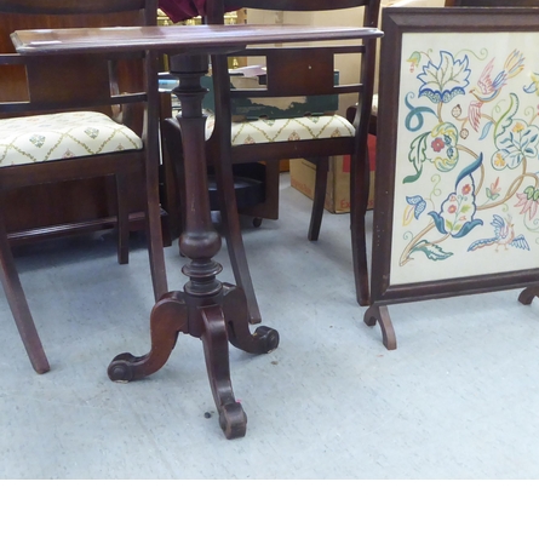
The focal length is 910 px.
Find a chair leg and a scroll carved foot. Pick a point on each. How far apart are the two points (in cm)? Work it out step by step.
Chair leg: at (235, 238), depth: about 203.1 cm
Scroll carved foot: at (221, 371), depth: about 170.8 cm
Offset across the image: about 24.9 cm
Depth offset = 203.1 - 170.8 = 32.3 cm
Total distance = sqrt(offset across the image^2 + depth offset^2) = sqrt(24.9^2 + 32.3^2) = 40.8 cm
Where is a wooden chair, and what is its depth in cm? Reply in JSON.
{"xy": [296, 131], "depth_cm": 202.1}
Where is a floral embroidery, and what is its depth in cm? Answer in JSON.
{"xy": [481, 142], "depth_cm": 188.7}
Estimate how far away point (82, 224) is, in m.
2.357
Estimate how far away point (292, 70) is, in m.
1.905
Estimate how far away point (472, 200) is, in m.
1.928
